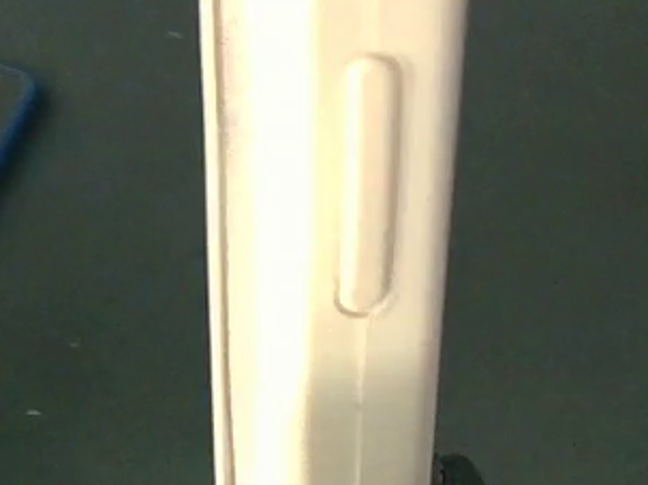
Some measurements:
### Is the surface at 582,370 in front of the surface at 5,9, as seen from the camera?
yes

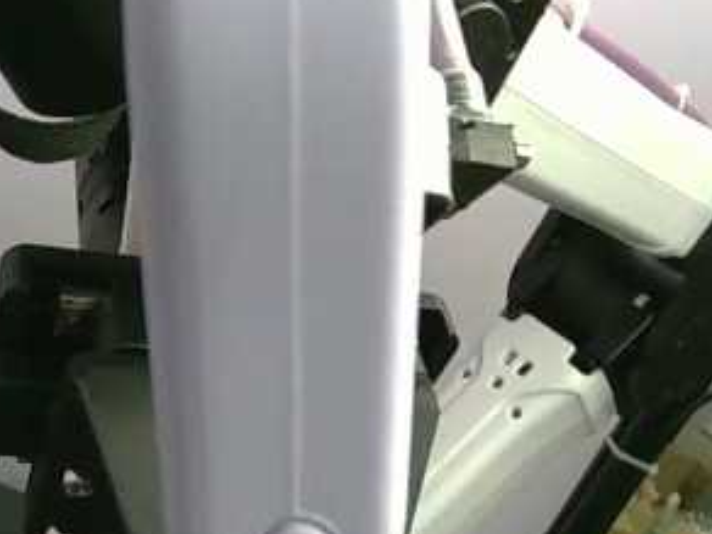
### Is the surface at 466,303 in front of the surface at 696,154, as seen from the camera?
no

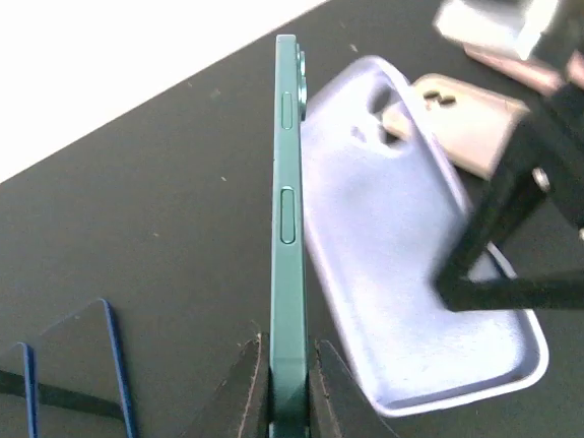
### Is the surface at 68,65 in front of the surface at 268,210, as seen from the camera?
no

